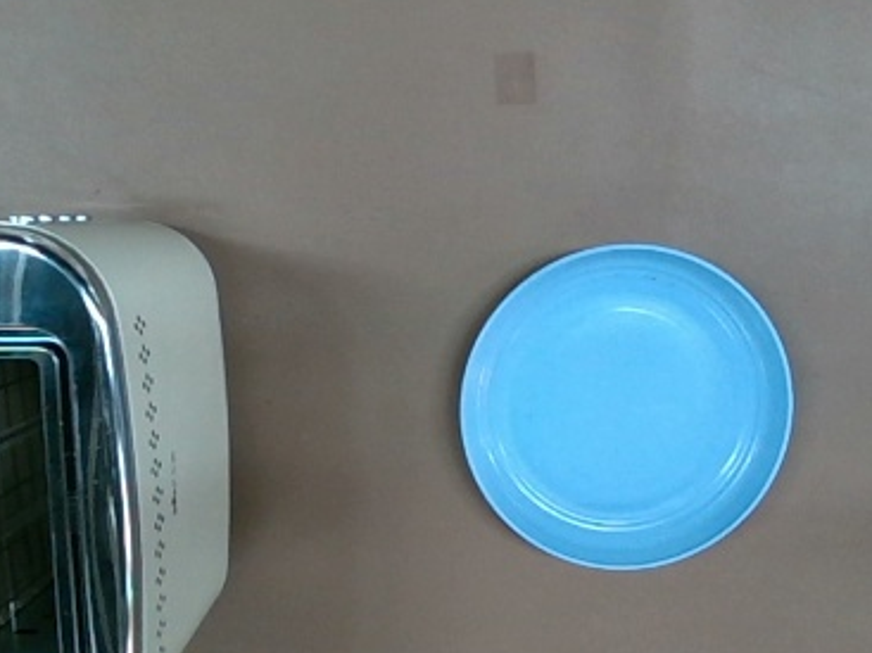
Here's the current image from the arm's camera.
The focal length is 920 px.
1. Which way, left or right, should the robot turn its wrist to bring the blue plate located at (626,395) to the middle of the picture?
right
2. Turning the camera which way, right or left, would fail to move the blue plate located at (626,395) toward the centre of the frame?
left
